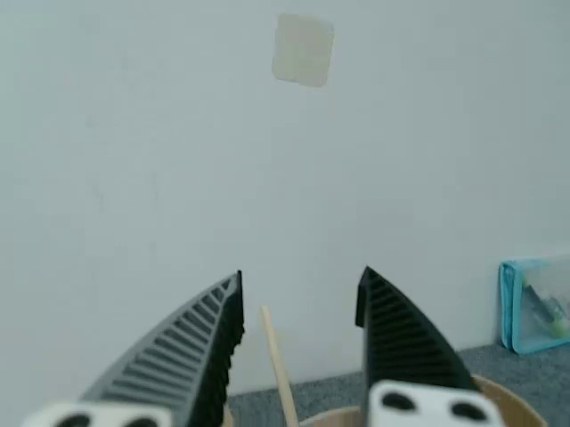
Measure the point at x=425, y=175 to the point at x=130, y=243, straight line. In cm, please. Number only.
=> 29.8
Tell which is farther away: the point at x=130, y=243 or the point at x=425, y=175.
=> point at x=425, y=175
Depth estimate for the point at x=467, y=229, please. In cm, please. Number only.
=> 45.1
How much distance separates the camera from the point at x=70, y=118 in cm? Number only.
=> 32.5
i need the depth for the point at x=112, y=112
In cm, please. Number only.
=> 33.2
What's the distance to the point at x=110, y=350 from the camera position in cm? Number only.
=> 38.5
